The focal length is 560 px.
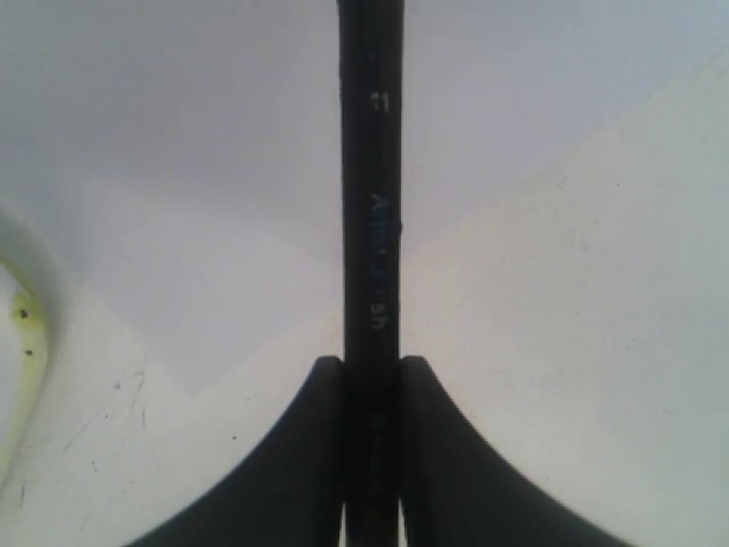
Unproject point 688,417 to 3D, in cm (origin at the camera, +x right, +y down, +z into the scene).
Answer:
(12.5, 6.5, 21.8)

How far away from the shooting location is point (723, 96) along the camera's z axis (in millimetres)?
179

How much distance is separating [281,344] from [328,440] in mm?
81

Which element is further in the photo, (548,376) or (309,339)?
(548,376)

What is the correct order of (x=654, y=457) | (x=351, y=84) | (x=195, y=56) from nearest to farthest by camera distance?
(x=351, y=84)
(x=195, y=56)
(x=654, y=457)

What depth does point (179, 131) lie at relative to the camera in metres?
0.141

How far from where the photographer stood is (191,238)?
14.9cm

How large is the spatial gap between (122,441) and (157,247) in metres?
0.059

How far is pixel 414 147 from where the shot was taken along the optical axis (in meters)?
0.158

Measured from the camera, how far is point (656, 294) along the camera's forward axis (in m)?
0.196

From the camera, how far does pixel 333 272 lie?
0.534 ft

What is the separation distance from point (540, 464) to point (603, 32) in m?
0.147

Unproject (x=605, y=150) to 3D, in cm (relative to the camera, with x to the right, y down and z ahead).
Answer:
(7.5, -3.0, 17.4)

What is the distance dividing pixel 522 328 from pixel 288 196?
0.294 ft

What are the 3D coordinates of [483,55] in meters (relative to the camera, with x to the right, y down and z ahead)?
(0.033, -0.053, 0.156)

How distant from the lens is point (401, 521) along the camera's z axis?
0.111 metres

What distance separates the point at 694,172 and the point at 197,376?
0.553 feet

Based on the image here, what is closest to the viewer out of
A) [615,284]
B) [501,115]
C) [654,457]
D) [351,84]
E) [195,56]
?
[351,84]

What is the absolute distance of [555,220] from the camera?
0.579 ft

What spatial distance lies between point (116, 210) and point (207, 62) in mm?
44

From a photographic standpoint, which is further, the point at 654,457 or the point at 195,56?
the point at 654,457

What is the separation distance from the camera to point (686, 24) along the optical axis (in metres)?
0.168

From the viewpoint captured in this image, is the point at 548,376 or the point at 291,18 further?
the point at 548,376
